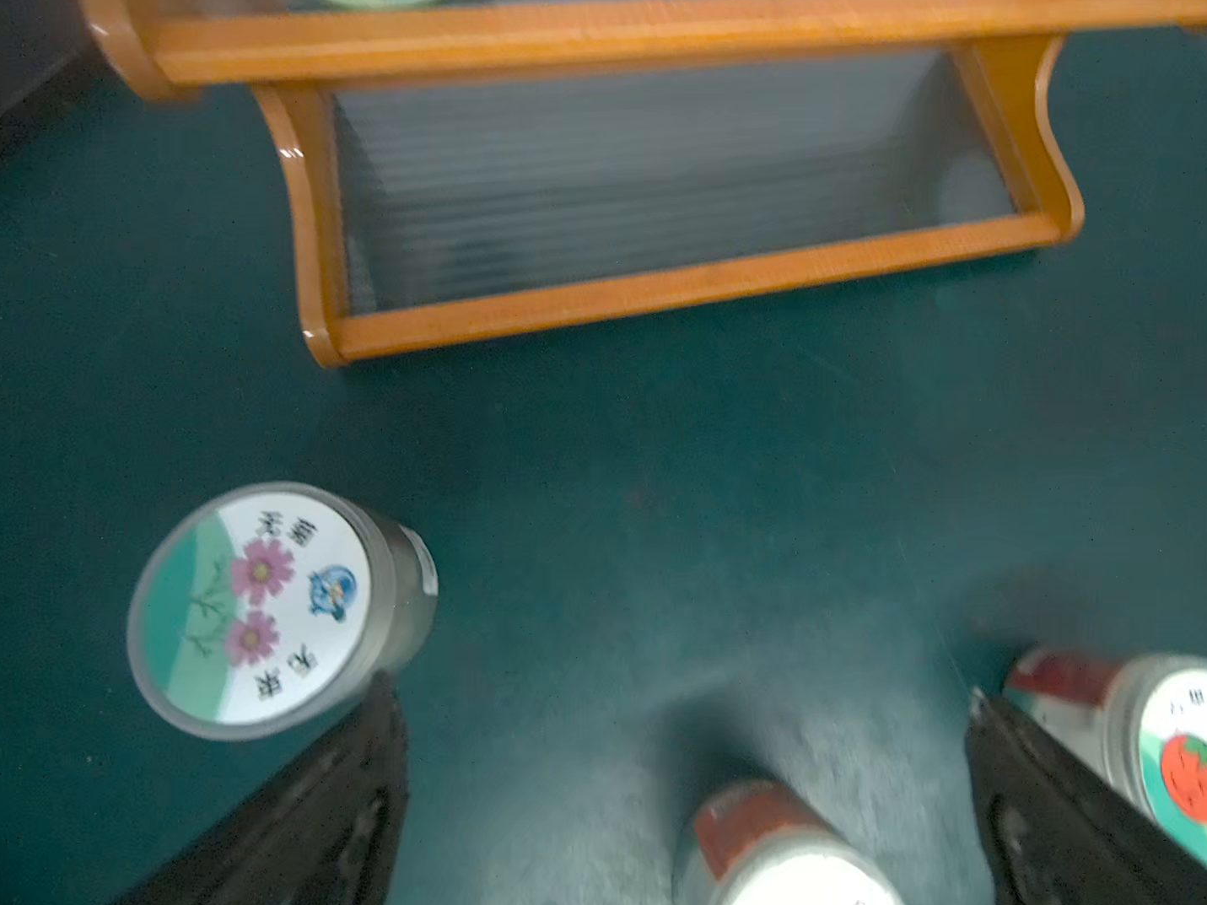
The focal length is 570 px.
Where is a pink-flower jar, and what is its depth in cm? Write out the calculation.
Position in the image: (284, 601)
Edges: (224, 495), (326, 709)
Apparent span = √((326 - 224)² + (709 - 495)²) = 237 px
Actual span ≈ 8.4 cm
Distance from the camera = focal length × actual span / apparent span = 570 × 8.4 / 237 = 20.2 cm
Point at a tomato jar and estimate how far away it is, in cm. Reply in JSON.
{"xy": [1172, 728], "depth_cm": 25.0}
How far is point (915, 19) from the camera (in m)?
0.248
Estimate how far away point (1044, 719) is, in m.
0.293
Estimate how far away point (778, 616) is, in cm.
32.0
